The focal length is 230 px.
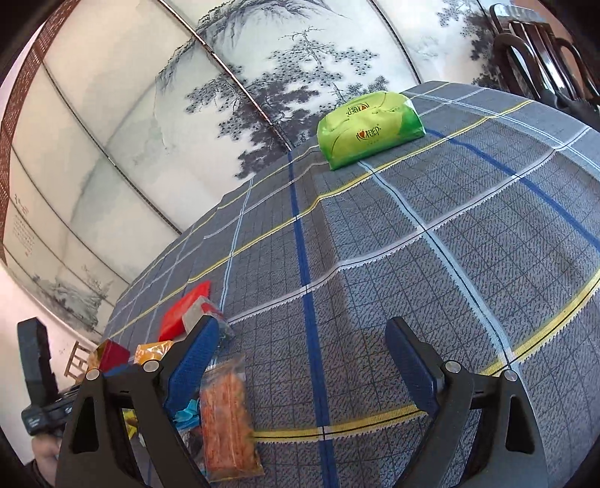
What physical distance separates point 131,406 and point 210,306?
0.164 meters

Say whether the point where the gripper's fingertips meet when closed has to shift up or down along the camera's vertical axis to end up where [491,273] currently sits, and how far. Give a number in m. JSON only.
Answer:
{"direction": "up", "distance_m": 0.026}

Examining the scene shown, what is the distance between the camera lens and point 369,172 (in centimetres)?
23.9

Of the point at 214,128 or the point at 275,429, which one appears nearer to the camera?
the point at 275,429

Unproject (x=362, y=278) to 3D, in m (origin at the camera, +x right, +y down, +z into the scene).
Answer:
(0.042, 0.016, 0.154)

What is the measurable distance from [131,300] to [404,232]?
0.708m

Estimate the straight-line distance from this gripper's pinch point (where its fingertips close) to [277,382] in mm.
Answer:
53

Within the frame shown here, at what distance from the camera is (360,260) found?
16.5 cm

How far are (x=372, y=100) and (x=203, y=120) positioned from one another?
502 mm

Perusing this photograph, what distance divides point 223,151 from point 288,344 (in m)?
0.618

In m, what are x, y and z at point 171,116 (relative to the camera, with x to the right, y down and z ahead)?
(-0.377, -0.402, 0.508)

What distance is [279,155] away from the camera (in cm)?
62.9

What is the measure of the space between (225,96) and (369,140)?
484 mm

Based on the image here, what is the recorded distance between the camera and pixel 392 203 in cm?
18.6

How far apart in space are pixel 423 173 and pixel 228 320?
23.8cm

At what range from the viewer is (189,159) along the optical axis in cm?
60.5

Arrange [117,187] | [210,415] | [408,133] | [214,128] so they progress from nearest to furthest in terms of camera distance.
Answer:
[210,415] → [408,133] → [214,128] → [117,187]

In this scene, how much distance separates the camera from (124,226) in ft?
2.387

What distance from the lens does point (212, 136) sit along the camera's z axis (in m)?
0.570

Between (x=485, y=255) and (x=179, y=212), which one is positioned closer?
(x=485, y=255)

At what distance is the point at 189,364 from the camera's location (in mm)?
76

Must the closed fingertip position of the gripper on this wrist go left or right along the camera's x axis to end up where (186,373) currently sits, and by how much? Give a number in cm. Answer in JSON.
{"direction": "left", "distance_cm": 4.5}

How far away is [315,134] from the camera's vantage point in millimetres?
600

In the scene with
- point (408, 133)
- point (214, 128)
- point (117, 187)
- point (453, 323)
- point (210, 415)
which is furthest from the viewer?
point (117, 187)

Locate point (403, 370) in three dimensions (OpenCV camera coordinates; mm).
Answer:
(43, 49, 82)

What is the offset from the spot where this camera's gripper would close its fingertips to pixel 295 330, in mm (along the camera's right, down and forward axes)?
(-5, 19, 32)

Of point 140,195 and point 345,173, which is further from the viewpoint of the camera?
point 140,195
